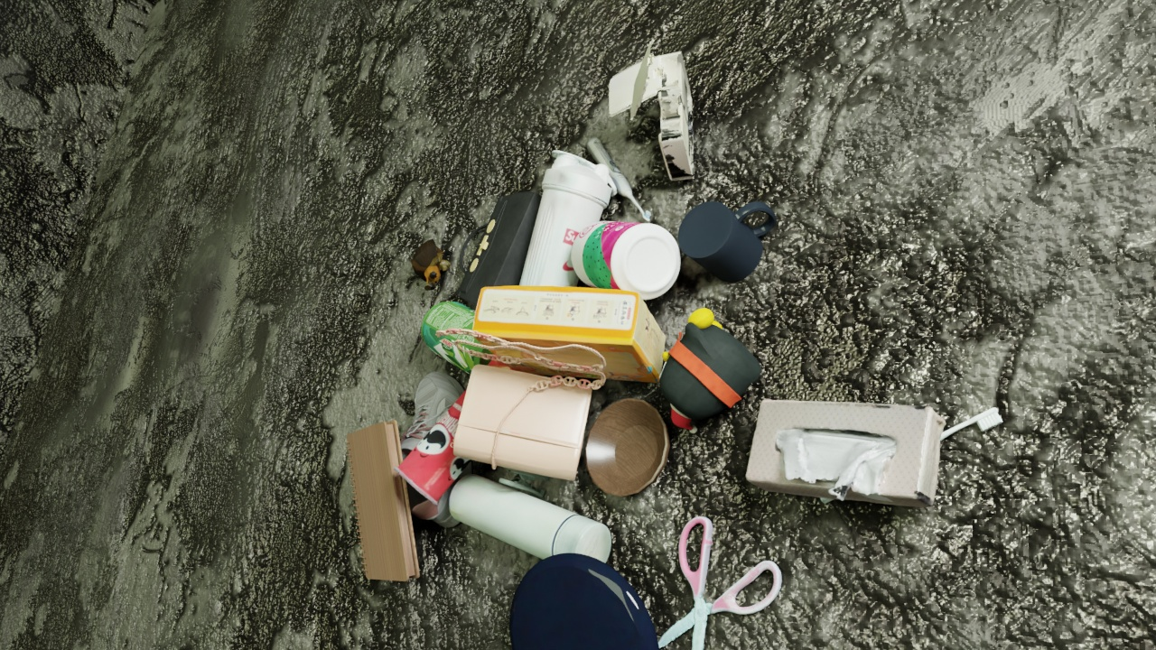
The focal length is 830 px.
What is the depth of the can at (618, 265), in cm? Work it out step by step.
Opposite edges: (569, 262), (680, 262)
Actual size ≈ 13.6 cm
Size in pixels = 680 - 569 = 111 px
Depth = focal length · actual size / size in pixels = 830 · 13.6 / 111 = 101.7 cm
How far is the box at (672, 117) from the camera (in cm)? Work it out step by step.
Opposite edges: (668, 53), (671, 180)
Actual size ≈ 15.7 cm
Size in pixels = √((671 - 668)² + (180 - 53)²) = 127 px
Depth = focal length · actual size / size in pixels = 830 · 15.7 / 127 = 102.6 cm
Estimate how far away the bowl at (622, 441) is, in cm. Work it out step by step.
Opposite edges: (626, 398), (626, 496)
Actual size ≈ 11.7 cm
Size in pixels = 496 - 398 = 98 px
Depth = focal length · actual size / size in pixels = 830 · 11.7 / 98 = 99.1 cm
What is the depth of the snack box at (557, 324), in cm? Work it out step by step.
Opposite edges: (474, 317), (665, 340)
Actual size ≈ 22.9 cm
Size in pixels = √((665 - 474)² + (340 - 317)²) = 192 px
Depth = focal length · actual size / size in pixels = 830 · 22.9 / 192 = 99.0 cm
